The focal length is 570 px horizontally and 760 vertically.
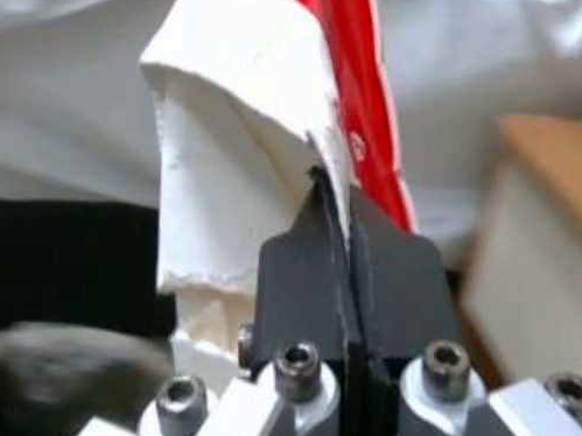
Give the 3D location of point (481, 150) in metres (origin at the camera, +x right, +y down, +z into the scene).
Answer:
(0.190, -0.050, 0.567)

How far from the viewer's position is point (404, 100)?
0.537 metres

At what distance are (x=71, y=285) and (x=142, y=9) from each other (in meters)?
0.233

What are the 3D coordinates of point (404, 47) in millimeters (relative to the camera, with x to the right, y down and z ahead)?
(104, -118, 524)

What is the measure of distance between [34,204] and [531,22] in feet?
1.581

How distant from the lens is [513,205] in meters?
0.522

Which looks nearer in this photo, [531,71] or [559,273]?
[559,273]

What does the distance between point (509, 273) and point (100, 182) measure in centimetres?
38.4

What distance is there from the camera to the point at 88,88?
478mm

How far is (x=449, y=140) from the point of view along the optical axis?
55.9cm

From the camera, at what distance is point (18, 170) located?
19.54 inches

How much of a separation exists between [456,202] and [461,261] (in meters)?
0.059

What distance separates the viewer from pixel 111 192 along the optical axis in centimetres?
51.9

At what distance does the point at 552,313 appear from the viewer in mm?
470

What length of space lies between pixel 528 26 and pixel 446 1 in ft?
0.267

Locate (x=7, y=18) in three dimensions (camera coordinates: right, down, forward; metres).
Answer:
(-0.215, -0.114, 0.431)

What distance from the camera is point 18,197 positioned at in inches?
20.13

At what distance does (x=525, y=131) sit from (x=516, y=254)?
85 mm

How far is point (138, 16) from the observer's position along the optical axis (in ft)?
1.540
